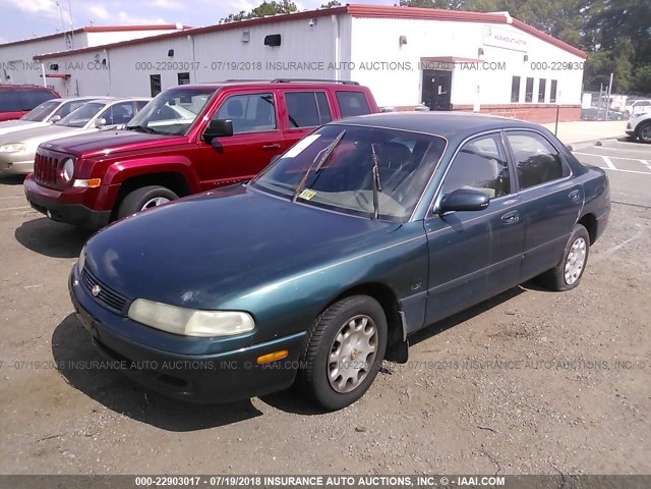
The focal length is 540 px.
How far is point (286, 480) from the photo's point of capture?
2.65m

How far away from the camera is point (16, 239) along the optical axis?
6406mm

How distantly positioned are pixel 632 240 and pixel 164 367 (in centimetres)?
630

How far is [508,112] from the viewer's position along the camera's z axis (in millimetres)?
24172

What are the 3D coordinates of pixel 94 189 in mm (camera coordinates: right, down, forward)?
(-2337, -550, 5500)

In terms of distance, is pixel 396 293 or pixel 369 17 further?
pixel 369 17

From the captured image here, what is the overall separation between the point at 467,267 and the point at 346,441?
4.86 ft

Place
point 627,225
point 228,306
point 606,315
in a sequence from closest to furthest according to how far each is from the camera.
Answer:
point 228,306, point 606,315, point 627,225

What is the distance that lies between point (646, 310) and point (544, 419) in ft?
7.49

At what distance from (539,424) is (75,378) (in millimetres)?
2846

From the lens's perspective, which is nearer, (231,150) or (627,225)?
(231,150)

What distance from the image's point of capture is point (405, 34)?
17484 millimetres

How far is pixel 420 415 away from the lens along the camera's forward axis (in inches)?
126

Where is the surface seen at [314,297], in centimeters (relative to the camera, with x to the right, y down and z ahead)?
(-6, 28, 286)

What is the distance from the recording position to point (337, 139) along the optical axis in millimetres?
4184

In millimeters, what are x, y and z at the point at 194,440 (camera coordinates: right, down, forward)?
(-698, 1045, 2906)

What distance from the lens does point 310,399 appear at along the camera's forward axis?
309 centimetres

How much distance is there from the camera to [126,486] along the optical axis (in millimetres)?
2586

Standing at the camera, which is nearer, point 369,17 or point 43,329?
point 43,329

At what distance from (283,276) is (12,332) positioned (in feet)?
8.19

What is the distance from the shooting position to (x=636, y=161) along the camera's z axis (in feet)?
47.2

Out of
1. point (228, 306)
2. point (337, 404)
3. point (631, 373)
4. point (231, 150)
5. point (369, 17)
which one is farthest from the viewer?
point (369, 17)

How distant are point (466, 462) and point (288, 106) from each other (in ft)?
16.4
